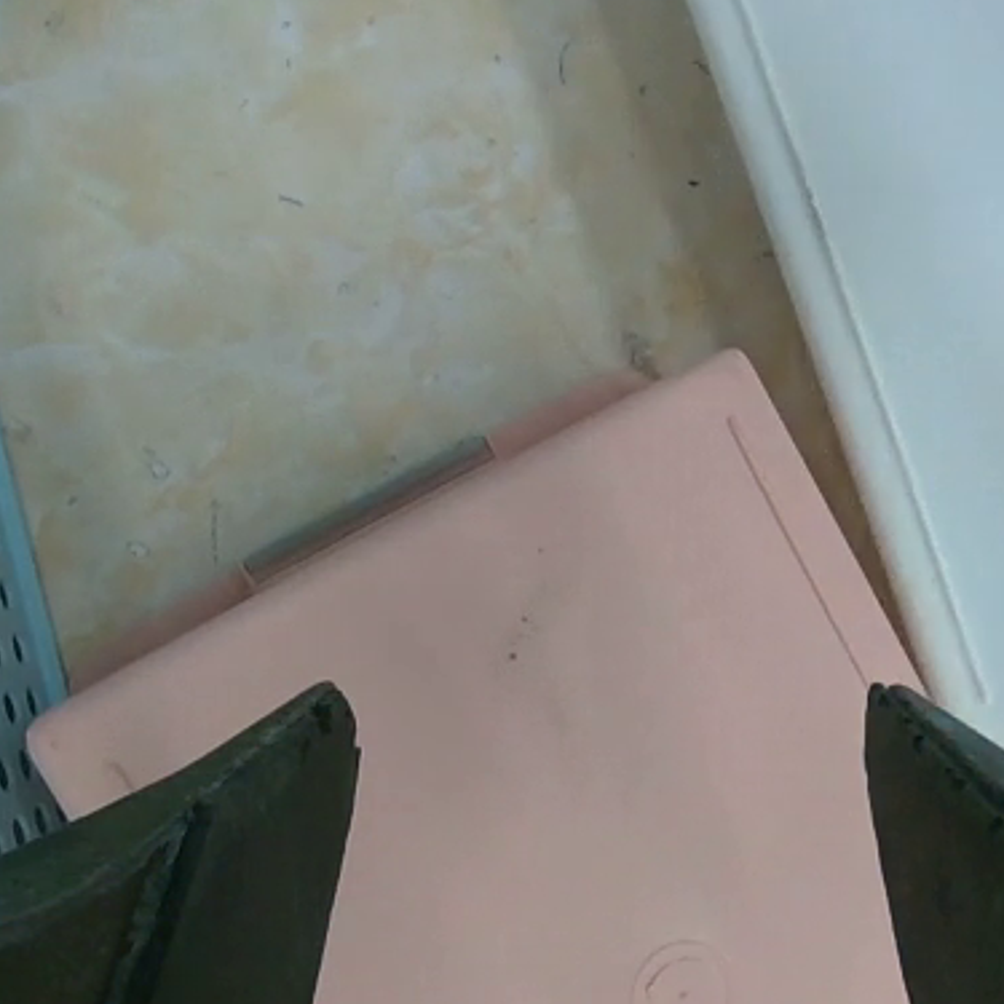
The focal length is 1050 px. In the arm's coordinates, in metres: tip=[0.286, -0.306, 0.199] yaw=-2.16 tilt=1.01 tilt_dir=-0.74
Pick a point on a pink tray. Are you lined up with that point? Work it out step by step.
Pink tray: at (593, 823)
Where the gripper would land if it went straight down: (518, 712)
Error right in the image ~ 0.018 m
Error up in the image ~ -0.027 m
Image right, in the arm's axes = (cos(yaw), sin(yaw)) = (cos(-2.16), sin(-2.16)) = (-0.556, -0.831)
Image up, in the arm's axes = (-sin(yaw), cos(yaw)) = (0.831, -0.556)
Move = error right * image right + error up * image up = 0.018 * (-0.556, -0.831) + (-0.027) * (0.831, -0.556) = (-0.032, 0.000) m
Goal = tip + move = (0.286, -0.306) + (-0.032, 0.000) = (0.254, -0.306) m
Distance to move = sqrt((-0.032)**2 + 0.000**2) = 0.032 m
Lined up (within 0.02 m)? 0.032 >= 0.02, so no
